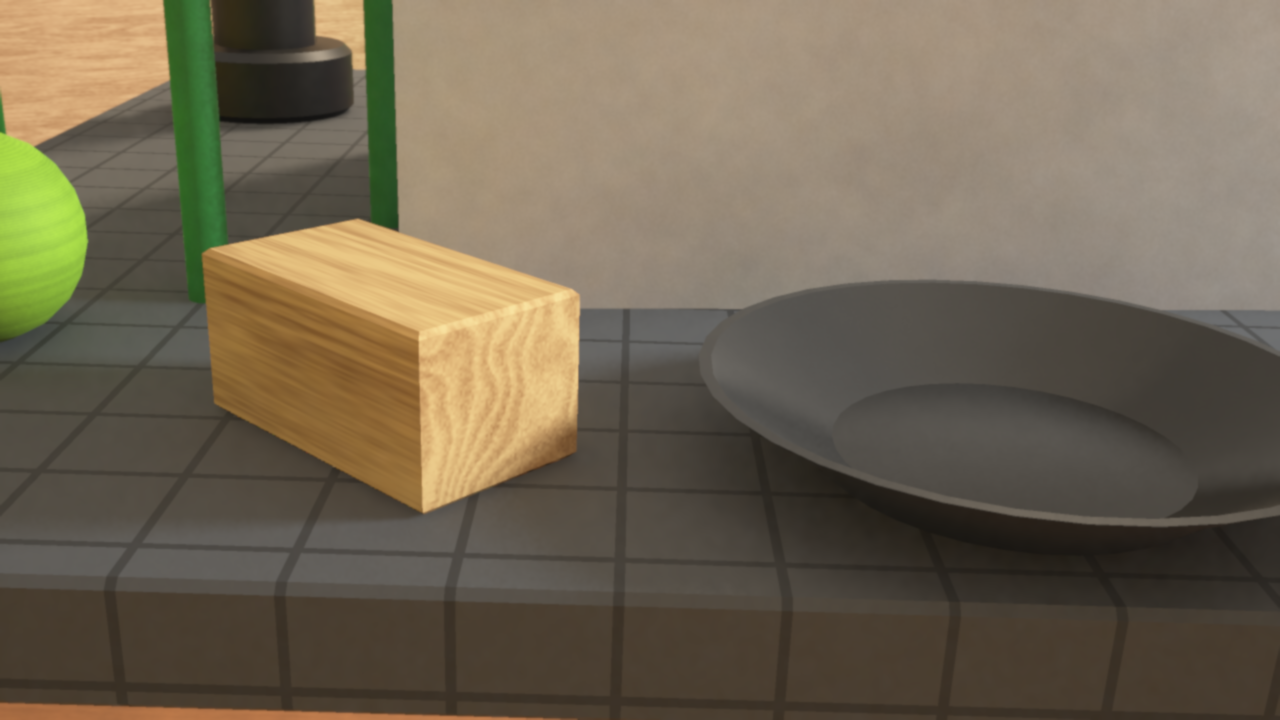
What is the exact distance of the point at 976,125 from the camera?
0.419m

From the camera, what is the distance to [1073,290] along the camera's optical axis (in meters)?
0.441

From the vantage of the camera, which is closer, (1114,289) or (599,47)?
(599,47)

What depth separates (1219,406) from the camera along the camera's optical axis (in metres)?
0.337

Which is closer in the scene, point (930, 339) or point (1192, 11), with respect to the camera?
point (930, 339)

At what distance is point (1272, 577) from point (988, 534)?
60 mm

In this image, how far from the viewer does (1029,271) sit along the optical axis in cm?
43.8

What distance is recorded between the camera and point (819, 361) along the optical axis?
357 millimetres

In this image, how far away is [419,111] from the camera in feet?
1.315

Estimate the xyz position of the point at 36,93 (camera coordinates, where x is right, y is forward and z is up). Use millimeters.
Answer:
(-1179, 2642, 520)

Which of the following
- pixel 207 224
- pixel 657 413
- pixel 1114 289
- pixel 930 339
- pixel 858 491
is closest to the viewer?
pixel 858 491

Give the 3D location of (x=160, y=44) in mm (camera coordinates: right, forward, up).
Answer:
(-967, 2728, 636)

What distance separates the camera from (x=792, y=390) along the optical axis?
34.0 cm

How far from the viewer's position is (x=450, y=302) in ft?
0.971

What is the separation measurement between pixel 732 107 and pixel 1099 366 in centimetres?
13.2

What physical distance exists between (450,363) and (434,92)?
0.463ft

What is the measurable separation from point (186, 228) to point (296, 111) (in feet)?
0.941

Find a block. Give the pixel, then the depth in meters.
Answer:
[395, 358], 0.283 meters
